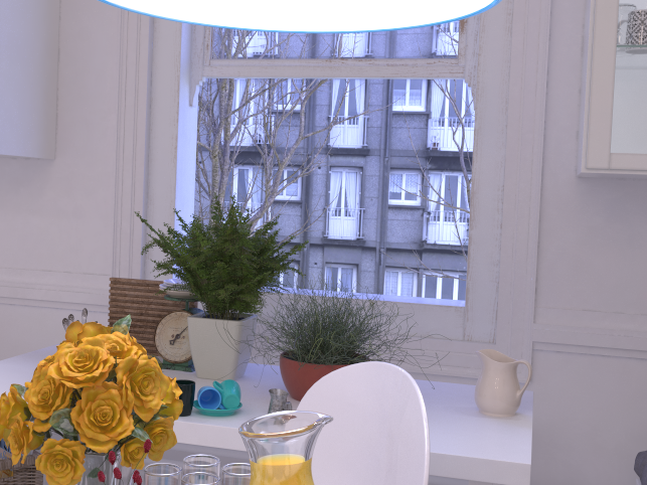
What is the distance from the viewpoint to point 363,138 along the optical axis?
20.7 feet

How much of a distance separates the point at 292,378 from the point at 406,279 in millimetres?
4079

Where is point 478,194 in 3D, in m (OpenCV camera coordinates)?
(0.49, -0.15, 2.89)

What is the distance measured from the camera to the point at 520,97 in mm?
2807

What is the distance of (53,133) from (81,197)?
254 mm

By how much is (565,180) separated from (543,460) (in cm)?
87

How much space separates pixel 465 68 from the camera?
2971 millimetres

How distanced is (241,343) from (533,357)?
959mm

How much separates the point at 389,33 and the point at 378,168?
327 cm

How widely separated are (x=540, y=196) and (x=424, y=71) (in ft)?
1.90

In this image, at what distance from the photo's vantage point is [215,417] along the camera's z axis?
6.83 feet

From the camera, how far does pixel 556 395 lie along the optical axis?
2.82 m

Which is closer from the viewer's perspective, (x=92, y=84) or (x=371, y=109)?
(x=92, y=84)

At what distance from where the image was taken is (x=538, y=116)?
279 cm

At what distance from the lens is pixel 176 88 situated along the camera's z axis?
10.2ft

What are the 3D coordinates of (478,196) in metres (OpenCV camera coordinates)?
(0.49, -0.15, 2.89)

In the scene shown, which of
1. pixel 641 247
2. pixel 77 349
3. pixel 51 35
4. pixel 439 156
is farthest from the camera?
pixel 439 156

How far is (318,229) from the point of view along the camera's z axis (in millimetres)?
6417

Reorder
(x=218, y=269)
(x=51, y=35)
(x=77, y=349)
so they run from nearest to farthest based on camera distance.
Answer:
(x=77, y=349), (x=218, y=269), (x=51, y=35)

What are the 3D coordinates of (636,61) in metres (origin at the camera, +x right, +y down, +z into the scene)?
(0.81, -0.47, 2.35)

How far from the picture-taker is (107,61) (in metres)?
3.13

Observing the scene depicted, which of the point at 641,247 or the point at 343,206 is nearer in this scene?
the point at 641,247

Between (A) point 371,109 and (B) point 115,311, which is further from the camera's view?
(A) point 371,109
